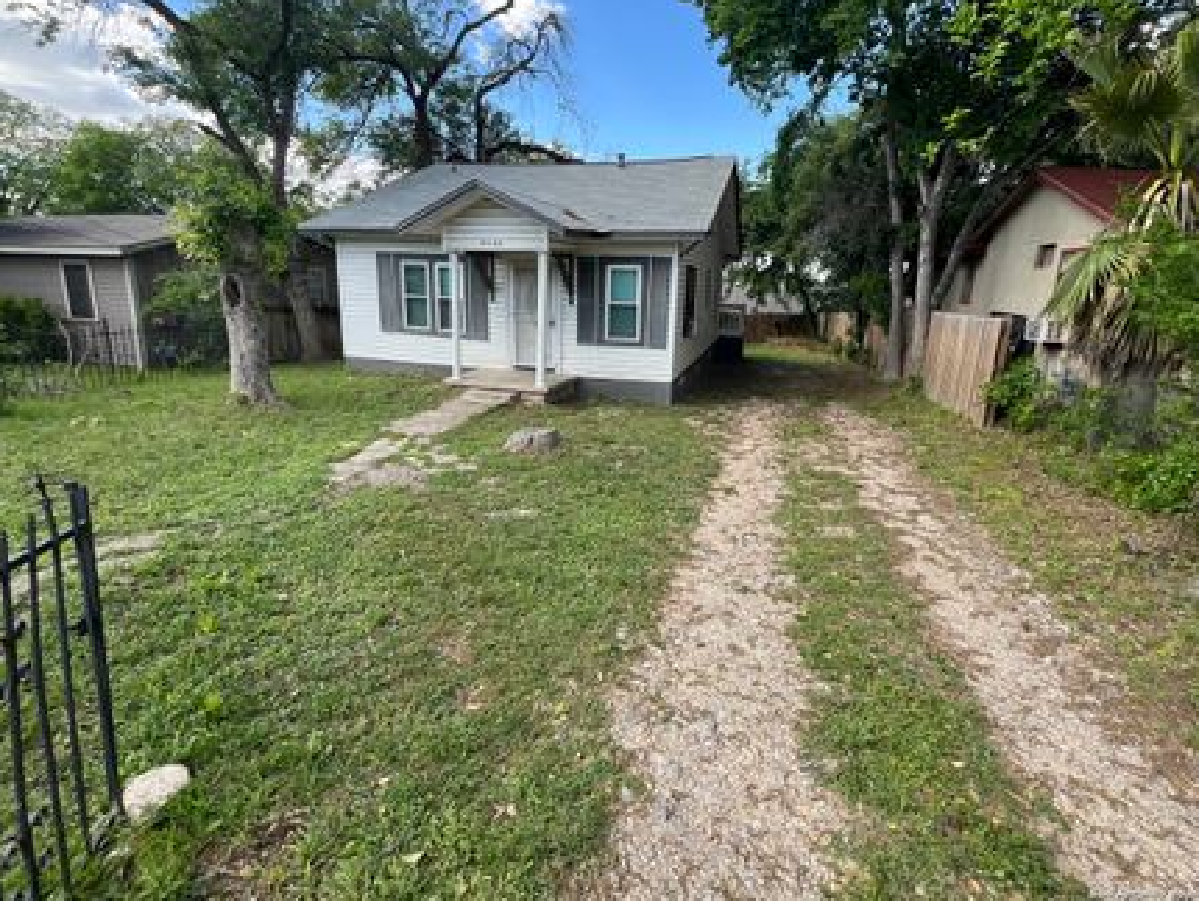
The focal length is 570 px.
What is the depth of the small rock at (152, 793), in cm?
207.0
